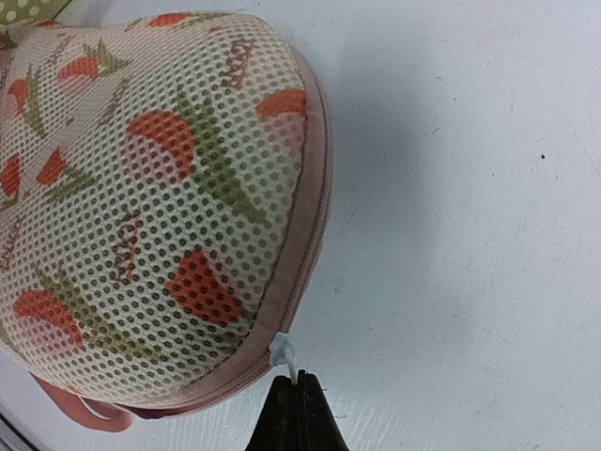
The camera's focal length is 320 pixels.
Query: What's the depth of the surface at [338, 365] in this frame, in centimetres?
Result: roughly 13.4 cm
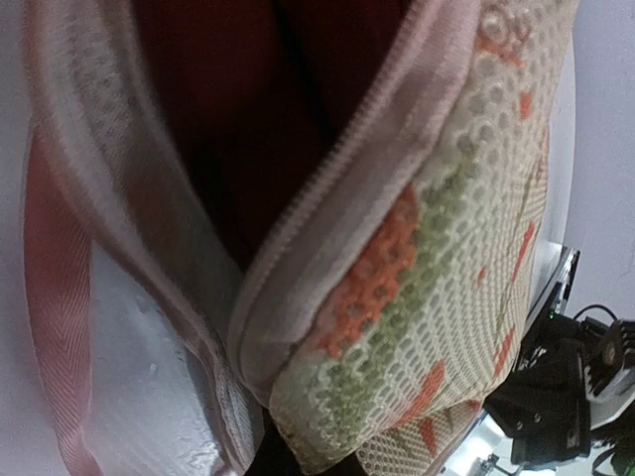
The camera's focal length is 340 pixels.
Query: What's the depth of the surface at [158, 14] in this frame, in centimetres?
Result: roughly 6.5 cm
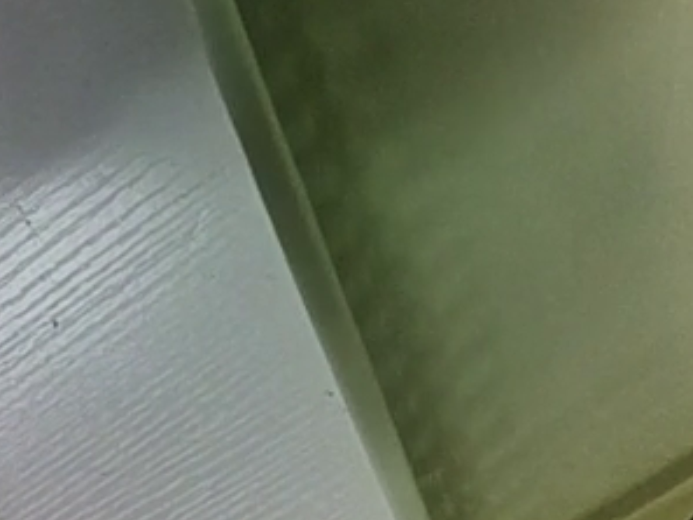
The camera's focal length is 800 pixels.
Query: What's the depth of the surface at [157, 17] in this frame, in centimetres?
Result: roughly 17.5 cm
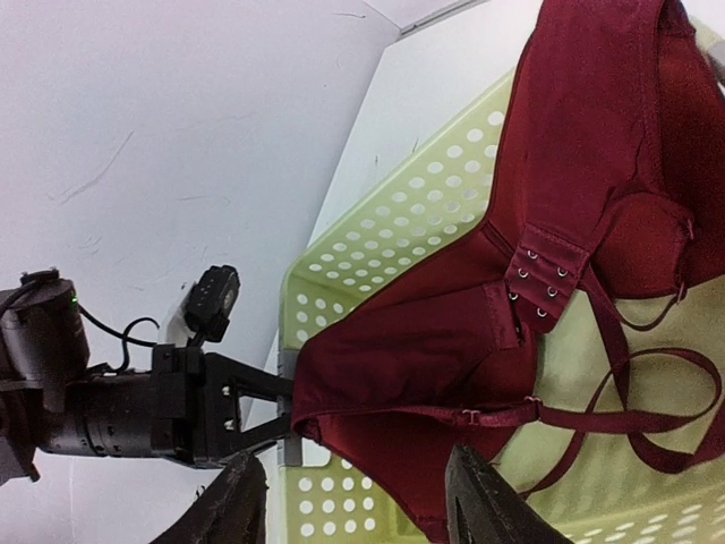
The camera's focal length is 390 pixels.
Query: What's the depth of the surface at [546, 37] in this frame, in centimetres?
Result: roughly 13.1 cm
